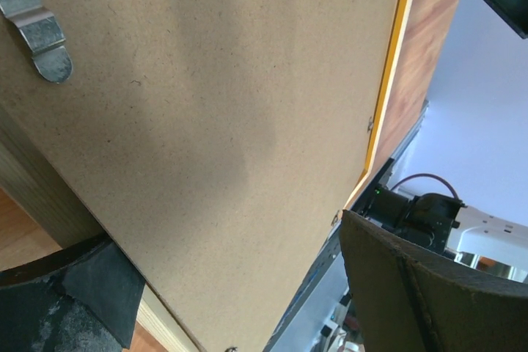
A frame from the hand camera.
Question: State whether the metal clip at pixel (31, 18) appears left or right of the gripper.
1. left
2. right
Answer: 1

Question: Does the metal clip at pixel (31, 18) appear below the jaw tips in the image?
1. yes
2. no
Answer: 2

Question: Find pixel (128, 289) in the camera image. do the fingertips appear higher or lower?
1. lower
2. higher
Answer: 2

